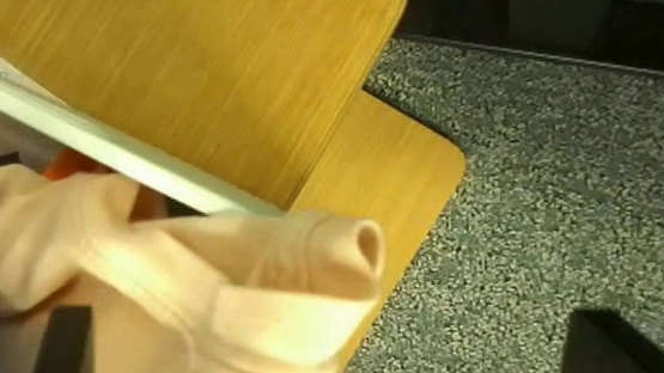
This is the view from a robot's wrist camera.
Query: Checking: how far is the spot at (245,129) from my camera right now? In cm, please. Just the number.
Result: 37.8
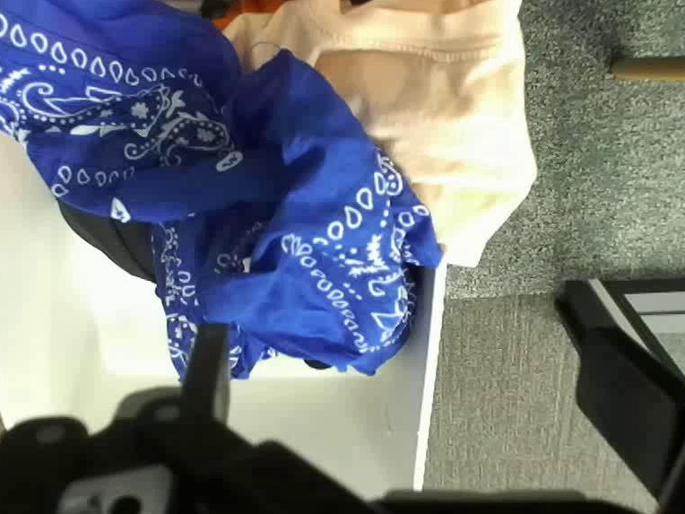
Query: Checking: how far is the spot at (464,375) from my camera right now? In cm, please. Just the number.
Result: 142.7
